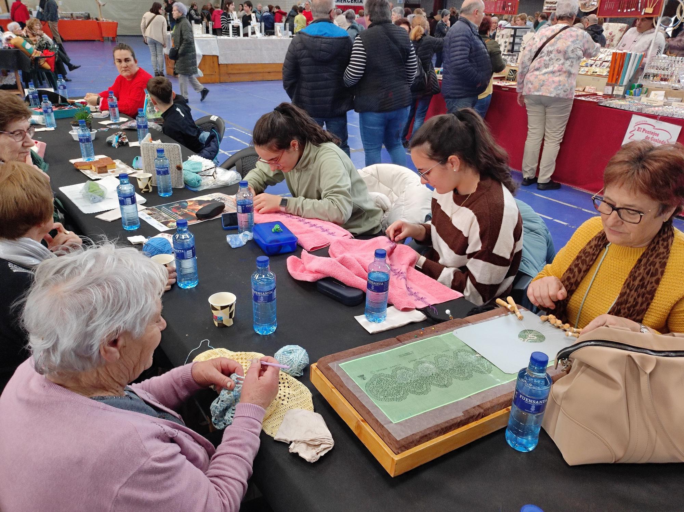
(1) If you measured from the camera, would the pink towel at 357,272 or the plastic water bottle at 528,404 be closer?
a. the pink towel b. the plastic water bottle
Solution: b. the plastic water bottle
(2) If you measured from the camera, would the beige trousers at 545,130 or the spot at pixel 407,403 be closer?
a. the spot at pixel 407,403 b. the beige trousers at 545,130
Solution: a. the spot at pixel 407,403
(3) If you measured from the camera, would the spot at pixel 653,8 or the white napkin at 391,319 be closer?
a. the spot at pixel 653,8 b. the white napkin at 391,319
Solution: b. the white napkin at 391,319
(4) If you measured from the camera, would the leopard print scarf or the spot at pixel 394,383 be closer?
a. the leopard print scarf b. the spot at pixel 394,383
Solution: b. the spot at pixel 394,383
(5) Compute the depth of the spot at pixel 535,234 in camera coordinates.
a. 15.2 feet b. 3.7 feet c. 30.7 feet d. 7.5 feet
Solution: d. 7.5 feet
